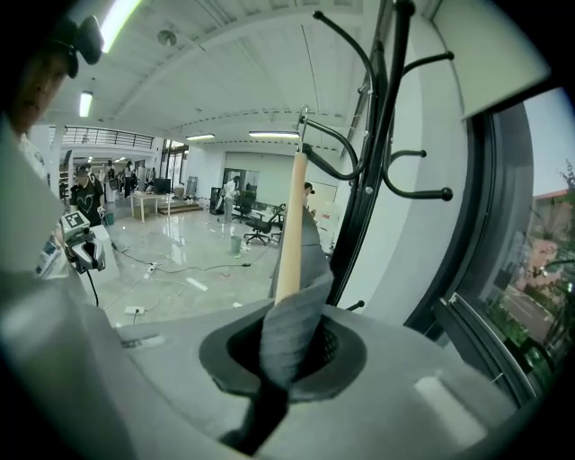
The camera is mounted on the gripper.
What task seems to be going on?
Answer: A grey garment on a hanger is being hung on or taken off a black coat rack.
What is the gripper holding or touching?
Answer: grey fabric and a pale hanger
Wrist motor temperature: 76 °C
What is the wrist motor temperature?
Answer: 76 °C
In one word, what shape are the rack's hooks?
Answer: curved
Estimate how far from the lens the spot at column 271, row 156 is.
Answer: 3.97 m.
